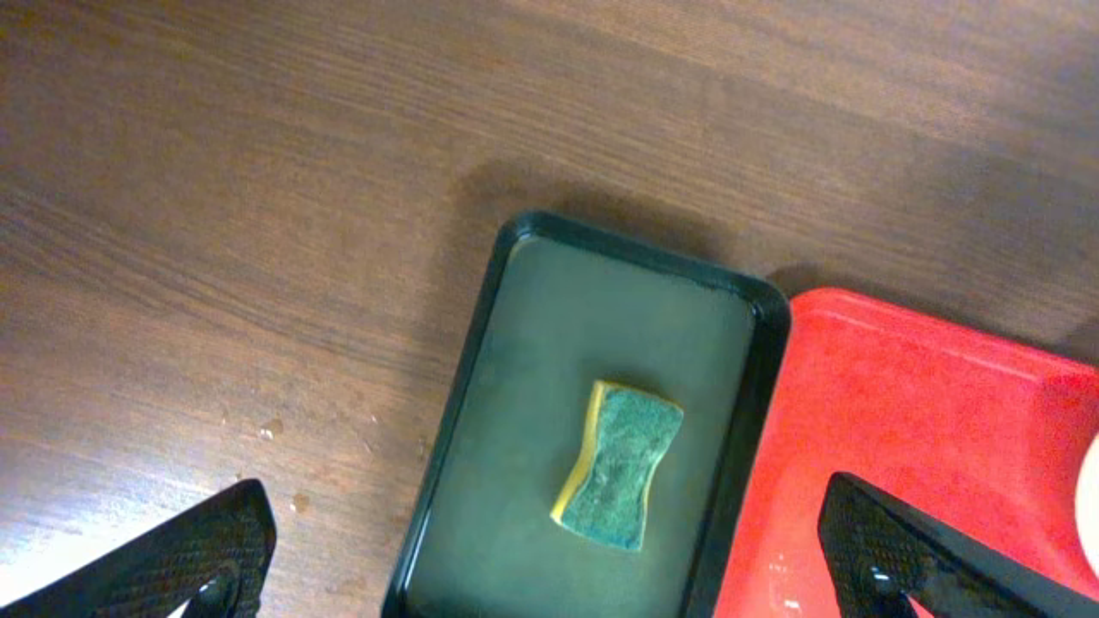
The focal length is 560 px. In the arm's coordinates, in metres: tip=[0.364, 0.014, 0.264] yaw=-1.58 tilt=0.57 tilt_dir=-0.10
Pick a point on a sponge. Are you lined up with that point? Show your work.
Sponge: at (631, 426)
Where the gripper would land: (524, 406)
Gap right in the image ≈ 0.066 m
Gap up in the image ≈ -0.010 m
Image right, in the arm's axes = (cos(yaw), sin(yaw)) = (cos(-1.58), sin(-1.58)) = (-0.009, -1.000)
Image up, in the arm's axes = (-sin(yaw), cos(yaw)) = (1.000, -0.009)
Move = gap right × image right + gap up × image up = 0.066 × (-0.009, -1.000) + (-0.010) × (1.000, -0.009) = (-0.011, -0.066) m
Goal = tip + move = (0.364, 0.014) + (-0.011, -0.066) = (0.353, -0.052) m
Distance to move = √((-0.011)² + (-0.066)²) = 0.067 m
Lined up (within 0.02 m)? 0.067 ≥ 0.02, so no
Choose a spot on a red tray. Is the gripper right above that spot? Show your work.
Red tray: at (924, 405)
Where the gripper would land: (524, 406)
Gap right in the image ≈ 0.277 m
Gap up in the image ≈ 0.002 m
Image right, in the arm's axes = (cos(yaw), sin(yaw)) = (cos(-1.58), sin(-1.58)) = (-0.009, -1.000)
Image up, in the arm's axes = (-sin(yaw), cos(yaw)) = (1.000, -0.009)
Move = gap right × image right + gap up × image up = 0.277 × (-0.009, -1.000) + 0.002 × (1.000, -0.009) = (0.000, -0.277) m
Goal = tip + move = (0.364, 0.014) + (0.000, -0.277) = (0.364, -0.263) m
Distance to move = √(0.000² + (-0.277)²) = 0.277 m
Lined up (within 0.02 m)? 0.277 ≥ 0.02, so no
